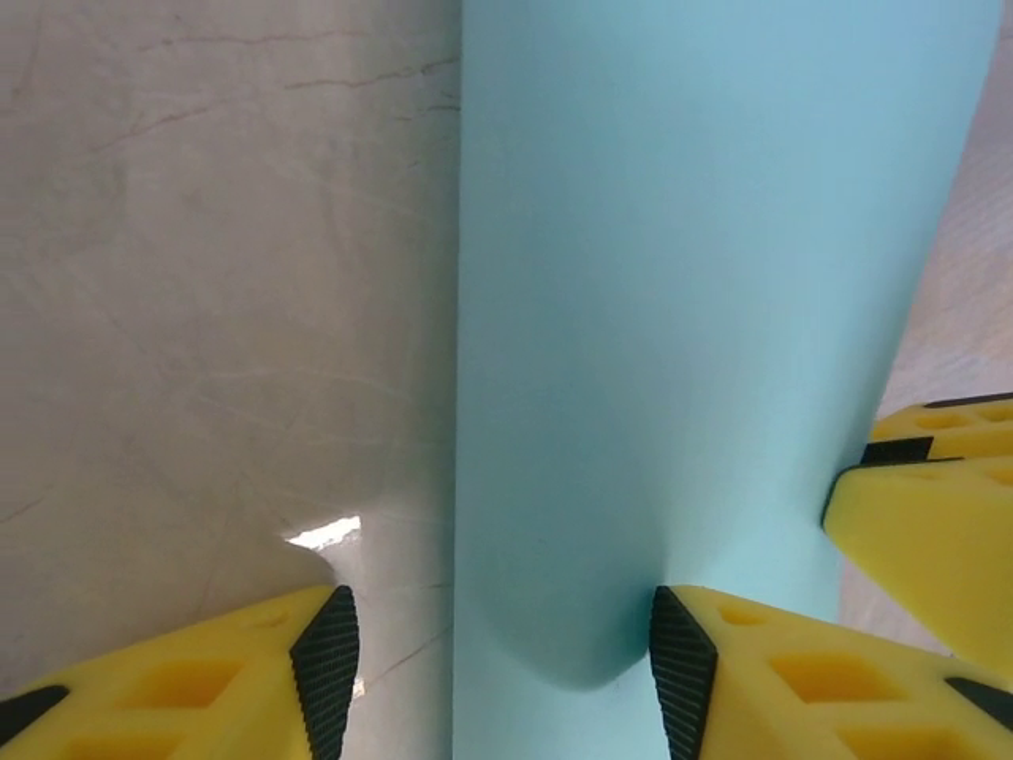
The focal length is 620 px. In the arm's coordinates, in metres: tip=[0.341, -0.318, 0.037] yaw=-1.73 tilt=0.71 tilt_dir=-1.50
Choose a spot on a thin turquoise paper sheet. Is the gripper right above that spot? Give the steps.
Thin turquoise paper sheet: at (705, 186)
Spot straight below the gripper: (439, 568)
Gap right in the picture: about 0.049 m
Gap up in the picture: about 0.062 m
Picture right, in the arm's axes = (cos(yaw), sin(yaw)) = (cos(-1.73), sin(-1.73)) = (-0.159, -0.987)
Picture up, in the arm's axes = (-sin(yaw), cos(yaw)) = (0.987, -0.159)
Move = gap right * picture right + gap up * picture up = 0.049 * (-0.159, -0.987) + 0.062 * (0.987, -0.159) = (0.053, -0.058) m
Goal = tip + move = (0.341, -0.318) + (0.053, -0.058) = (0.394, -0.376) m
Length of the move = sqrt(0.053^2 + (-0.058)^2) = 0.079 m
Lined up (within 0.02 m)? 0.079 >= 0.02, so no
